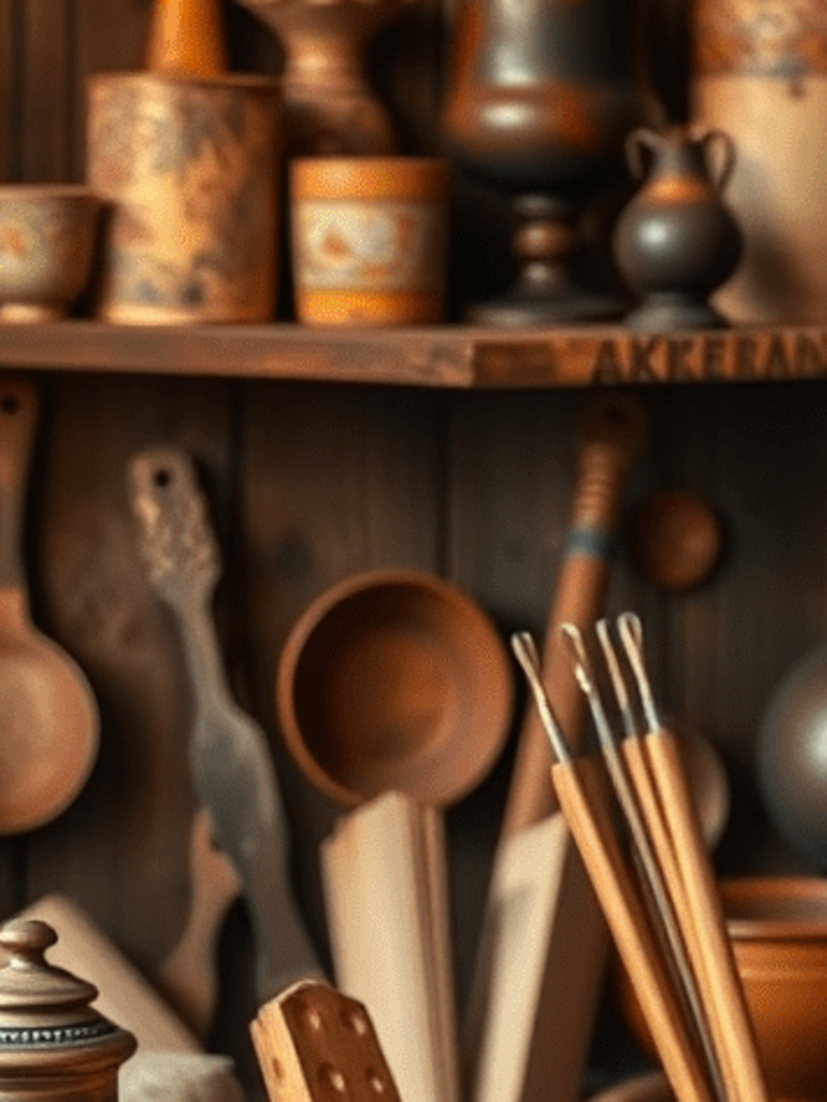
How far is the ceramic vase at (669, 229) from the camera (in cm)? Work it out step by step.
Edge pixels: (677, 127), (677, 330)
Actual span ≈ 16.3 cm
Apparent span = 330 - 127 = 203 px
Focal length ≈ 3180 px
Depth = focal length * actual span / apparent span = 3180 * 16.3 / 203 = 255.3 cm
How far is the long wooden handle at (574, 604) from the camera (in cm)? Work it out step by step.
Edge pixels: (621, 394), (532, 825)
Actual span ≈ 38.3 cm
Apparent span = sqrt((621 - 532)^2 + (825 - 394)^2) = 440 px
Depth = focal length * actual span / apparent span = 3180 * 38.3 / 440 = 276.8 cm
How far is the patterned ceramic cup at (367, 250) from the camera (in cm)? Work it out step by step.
Edge pixels: (371, 156), (370, 324)
Actual span ≈ 13.5 cm
Apparent span = sqrt((371 - 370)^2 + (324 - 156)^2) = 168 px
Depth = focal length * actual span / apparent span = 3180 * 13.5 / 168 = 255.5 cm
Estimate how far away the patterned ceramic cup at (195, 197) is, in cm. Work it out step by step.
Edge pixels: (183, 78), (183, 323)
Actual span ≈ 19.7 cm
Apparent span = 323 - 78 = 245 px
Depth = focal length * actual span / apparent span = 3180 * 19.7 / 245 = 255.7 cm
